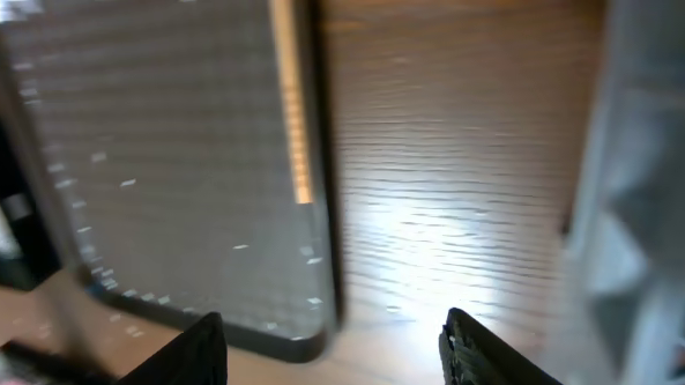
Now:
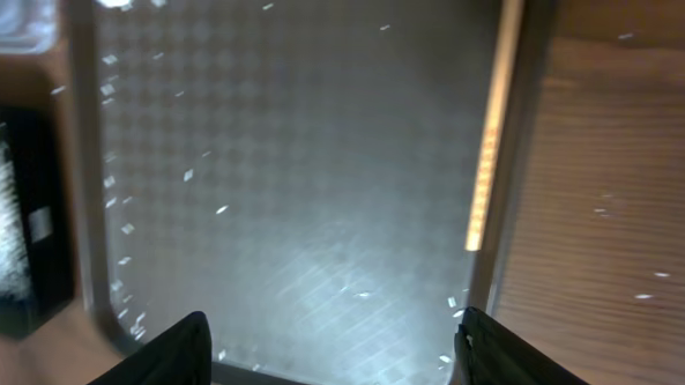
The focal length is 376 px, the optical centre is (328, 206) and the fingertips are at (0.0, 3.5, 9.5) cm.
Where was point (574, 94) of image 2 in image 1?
[363, 36]
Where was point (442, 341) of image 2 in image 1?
[306, 285]
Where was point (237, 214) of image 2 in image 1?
[140, 184]
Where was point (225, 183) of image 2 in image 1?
[126, 160]
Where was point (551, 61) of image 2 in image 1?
[333, 5]
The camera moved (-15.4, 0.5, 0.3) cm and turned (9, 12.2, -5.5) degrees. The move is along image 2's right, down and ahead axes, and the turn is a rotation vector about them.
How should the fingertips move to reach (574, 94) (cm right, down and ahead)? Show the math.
Same point in image 1: (363, 36)
Lens distortion: small
Without the rotation = (363, 36) rotated by (-9, -12.2, 5.5) degrees = (295, 103)
Shift in x = 295 - 574 = -279 px
Pixels from centre = 295 - 328 = -33 px
Depth = (focal length * move right - pixels from centre * move ahead) / shift = (376 * (-15.4) - (-33) * 0.3) / (-279) = (-5790.4 - (-9.9)) / (-279) = -5780.5 / (-279) = 20.7 cm
Right of the camera ~ 13.7 cm
Down from the camera ~ -6.2 cm
Offset = (right, down, depth) - fingertips = (13.7, -6.2, 20.7) - (0.0, 3.5, 9.5) = (13.7, -9.7, 11.2) cm
Between the fingers? no
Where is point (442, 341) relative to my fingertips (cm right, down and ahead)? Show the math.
Same point in image 1: (306, 285)
Lens distortion: small
Without the rotation = (306, 285) rotated by (-9, -12.2, 5.5) degrees = (209, 347)
Shift in x = 209 - 442 = -233 px
Pixels from centre = 209 - 328 = -119 px
Depth = (focal length * move right - pixels from centre * move ahead) / shift = (376 * (-15.4) - (-119) * 0.3) / (-233) = (-5790.4 - (-35.7)) / (-233) = -5754.7 / (-233) = 24.7 cm
Right of the camera = (x - centre x) * depth / focal length = (442 - 328) * 24.7 / 376 = 7.5 cm
Down from the camera = (y - centre y) * depth / focal length = (341 - 206) * 24.7 / 376 = 8.9 cm
Offset = (right, down, depth) - fingertips = (7.5, 8.9, 24.7) - (0.0, 3.5, 9.5) = (7.5, 5.4, 15.2) cm
Between the fingers? no
